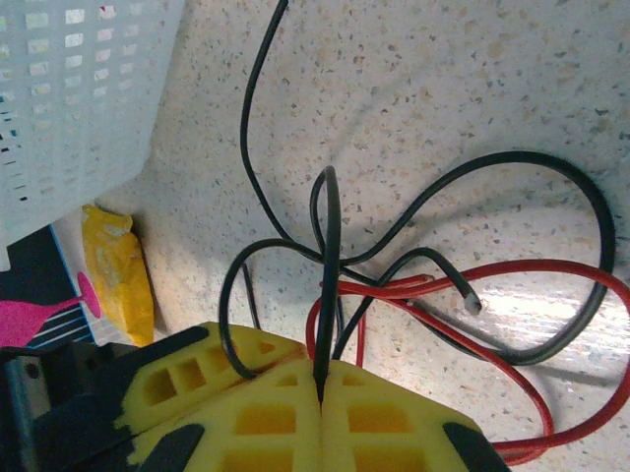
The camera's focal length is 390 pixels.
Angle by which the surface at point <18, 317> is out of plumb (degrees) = 15
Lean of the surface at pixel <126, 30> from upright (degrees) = 17
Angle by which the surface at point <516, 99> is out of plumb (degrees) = 90
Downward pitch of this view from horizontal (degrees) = 42
